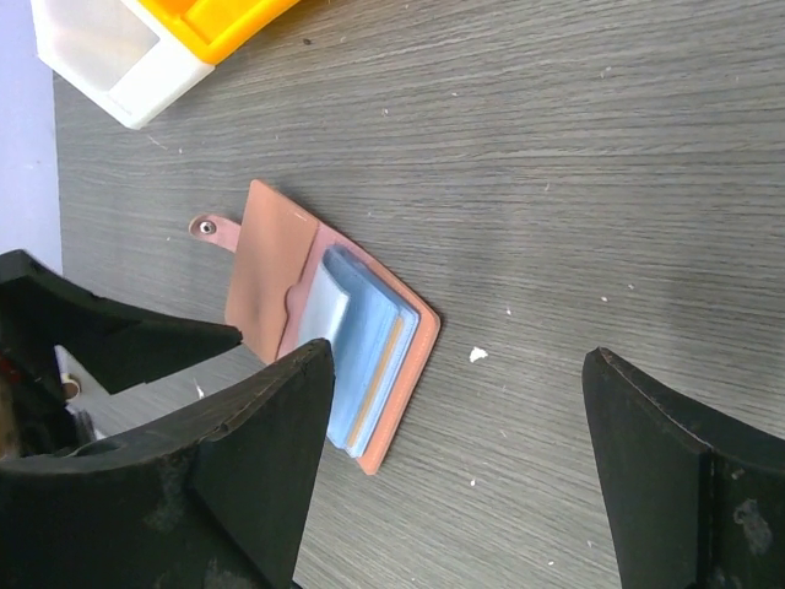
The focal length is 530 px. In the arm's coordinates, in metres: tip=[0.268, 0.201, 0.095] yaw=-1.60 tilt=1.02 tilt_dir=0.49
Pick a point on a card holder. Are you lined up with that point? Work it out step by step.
Card holder: at (279, 242)
Where the gripper would land, going straight down: (586, 331)
Offset right in the image ≈ -0.195 m
Offset up in the image ≈ 0.039 m
Image right, in the arm's axes = (cos(yaw), sin(yaw)) = (cos(-1.60), sin(-1.60)) = (-0.029, -1.000)
Image up, in the arm's axes = (-sin(yaw), cos(yaw)) = (1.000, -0.029)
Move = offset right * image right + offset up * image up = -0.195 * (-0.029, -1.000) + 0.039 * (1.000, -0.029) = (0.045, 0.194) m
New position = tip + move = (0.268, 0.201) + (0.045, 0.194) = (0.313, 0.395) m
Length of the move = sqrt(0.045^2 + 0.194^2) = 0.199 m
Lined up (within 0.02 m)? 0.199 >= 0.02, so no
